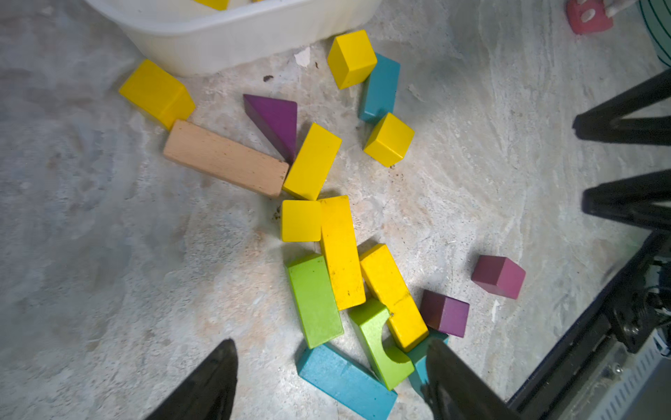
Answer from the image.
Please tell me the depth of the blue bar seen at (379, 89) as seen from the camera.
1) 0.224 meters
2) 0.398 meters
1) 0.224 meters
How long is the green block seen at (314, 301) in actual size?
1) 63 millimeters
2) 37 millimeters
1) 63 millimeters
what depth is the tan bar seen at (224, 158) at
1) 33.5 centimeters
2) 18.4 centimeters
2) 18.4 centimeters
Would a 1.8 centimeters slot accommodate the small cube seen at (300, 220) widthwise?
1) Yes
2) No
2) No
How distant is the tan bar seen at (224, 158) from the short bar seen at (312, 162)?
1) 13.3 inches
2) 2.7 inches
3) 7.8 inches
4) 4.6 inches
2) 2.7 inches
